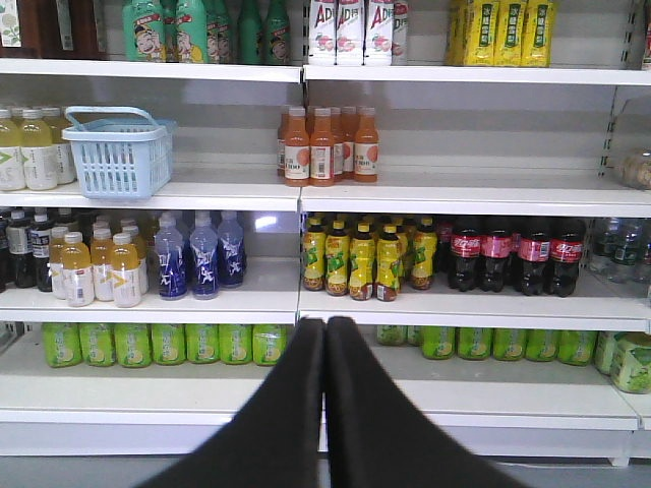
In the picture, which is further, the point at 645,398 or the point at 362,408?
the point at 645,398

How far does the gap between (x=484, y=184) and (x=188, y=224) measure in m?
0.799

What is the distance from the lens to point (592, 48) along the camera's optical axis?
1371 mm

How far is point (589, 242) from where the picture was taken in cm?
153.8

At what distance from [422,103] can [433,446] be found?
1.452 m

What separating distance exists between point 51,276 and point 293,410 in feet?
4.542

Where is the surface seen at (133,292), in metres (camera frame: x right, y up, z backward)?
(-0.469, -0.157, -1.254)

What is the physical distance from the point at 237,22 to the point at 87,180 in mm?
580

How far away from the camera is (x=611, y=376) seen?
4.685ft

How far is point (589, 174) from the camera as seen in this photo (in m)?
1.484

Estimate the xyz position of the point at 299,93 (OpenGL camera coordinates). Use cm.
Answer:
(-6.9, 38.9, -143.9)

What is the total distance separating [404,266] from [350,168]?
12.30 inches

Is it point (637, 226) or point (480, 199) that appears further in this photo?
point (637, 226)

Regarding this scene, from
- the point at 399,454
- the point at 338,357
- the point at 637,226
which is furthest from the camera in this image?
the point at 637,226

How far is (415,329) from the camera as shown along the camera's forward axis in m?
1.557

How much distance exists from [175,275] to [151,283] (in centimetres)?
13.5

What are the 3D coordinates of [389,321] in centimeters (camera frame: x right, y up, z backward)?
(16.4, -23.3, -126.6)

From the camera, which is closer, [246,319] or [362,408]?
[362,408]

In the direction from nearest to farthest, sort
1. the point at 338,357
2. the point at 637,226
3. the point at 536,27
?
1. the point at 338,357
2. the point at 536,27
3. the point at 637,226

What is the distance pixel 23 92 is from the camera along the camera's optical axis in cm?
142.8

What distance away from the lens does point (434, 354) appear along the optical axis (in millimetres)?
1508

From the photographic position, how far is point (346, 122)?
4.420 feet

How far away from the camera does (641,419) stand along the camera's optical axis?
1290mm
